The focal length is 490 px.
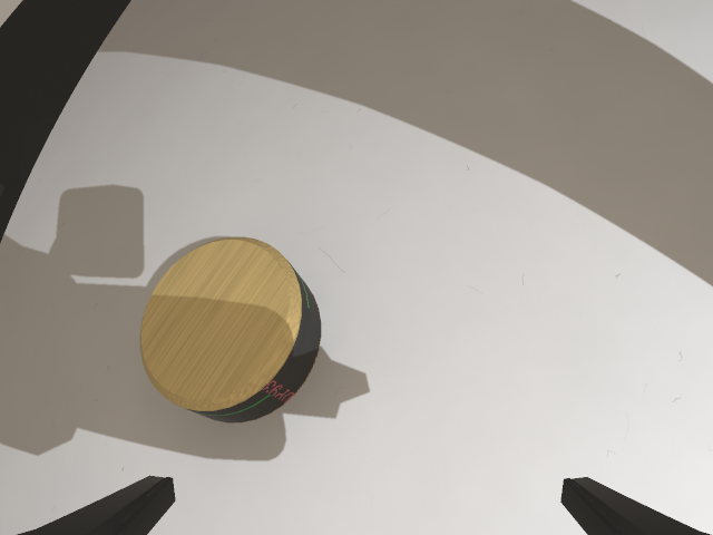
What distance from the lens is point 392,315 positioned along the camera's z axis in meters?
0.22

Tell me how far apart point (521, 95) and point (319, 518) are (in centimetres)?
25.3

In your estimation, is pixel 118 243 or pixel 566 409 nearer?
pixel 566 409

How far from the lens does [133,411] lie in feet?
0.77

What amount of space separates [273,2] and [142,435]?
0.37 meters

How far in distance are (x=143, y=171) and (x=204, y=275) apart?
0.505ft

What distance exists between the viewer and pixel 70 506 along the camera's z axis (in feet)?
0.71

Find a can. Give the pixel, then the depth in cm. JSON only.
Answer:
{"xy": [231, 331], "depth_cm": 20.1}

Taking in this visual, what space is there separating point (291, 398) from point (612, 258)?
164mm

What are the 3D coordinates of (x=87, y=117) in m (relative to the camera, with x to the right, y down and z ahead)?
(-0.251, -0.139, 0.391)

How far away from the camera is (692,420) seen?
164 mm

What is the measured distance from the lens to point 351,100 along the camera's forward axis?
0.30 metres

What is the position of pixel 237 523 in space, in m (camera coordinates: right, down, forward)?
(-0.054, 0.116, 0.195)

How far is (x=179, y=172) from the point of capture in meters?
0.31

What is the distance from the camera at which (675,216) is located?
207 millimetres

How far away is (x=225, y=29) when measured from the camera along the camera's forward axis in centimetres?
39.3

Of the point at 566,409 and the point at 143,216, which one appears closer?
the point at 566,409
